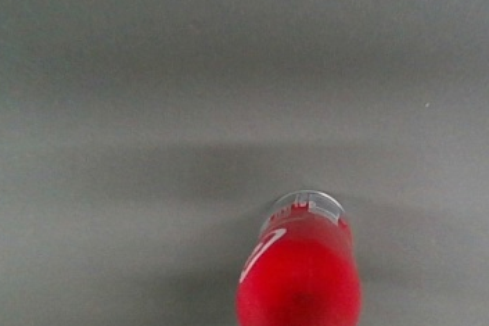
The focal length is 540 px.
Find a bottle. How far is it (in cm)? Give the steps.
Position in the image: (299, 280)
Endpoints: (238, 321), (356, 321)
Size in pixels = 356 - 238 = 118 px
Physical size ~ 4.5 cm
Depth = focal length * physical size / size in pixels = 540 * 4.5 / 118 = 20.6 cm
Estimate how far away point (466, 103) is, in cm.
30.5
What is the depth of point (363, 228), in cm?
32.1
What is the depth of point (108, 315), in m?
0.336
